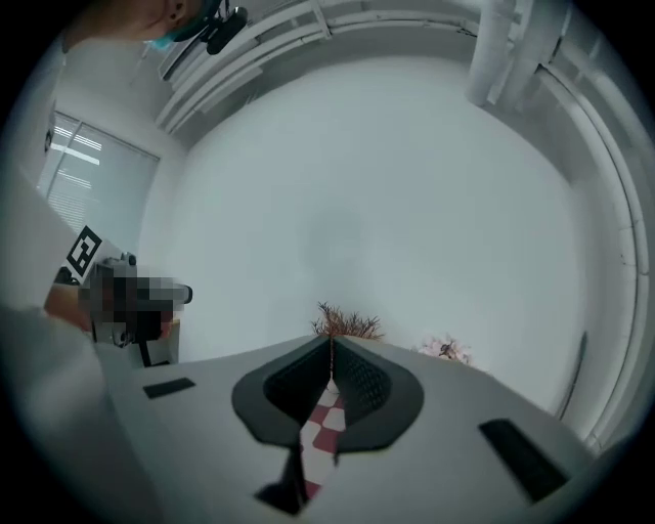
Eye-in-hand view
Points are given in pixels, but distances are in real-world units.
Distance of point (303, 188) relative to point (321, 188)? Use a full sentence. Point (321, 188) and point (303, 188) sit about 3.4 inches from each other.
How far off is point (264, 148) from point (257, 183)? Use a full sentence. Measured point to point, point (257, 183) and point (264, 148) are 9.6 inches apart.
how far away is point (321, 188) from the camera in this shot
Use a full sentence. Along the camera's viewing axis, point (321, 188) is 23.7 inches out.
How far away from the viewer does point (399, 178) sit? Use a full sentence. Looking through the camera, point (399, 178) is about 19.9 inches away.
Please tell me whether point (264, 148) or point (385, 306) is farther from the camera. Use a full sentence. Of the pair point (264, 148) and point (385, 306), the one farther out is point (264, 148).
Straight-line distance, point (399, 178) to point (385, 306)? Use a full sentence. Measured point to point, point (399, 178) and point (385, 306) are 18.2 inches apart.
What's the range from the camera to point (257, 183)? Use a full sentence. In camera coordinates, point (257, 183) has a depth of 28.4 inches.
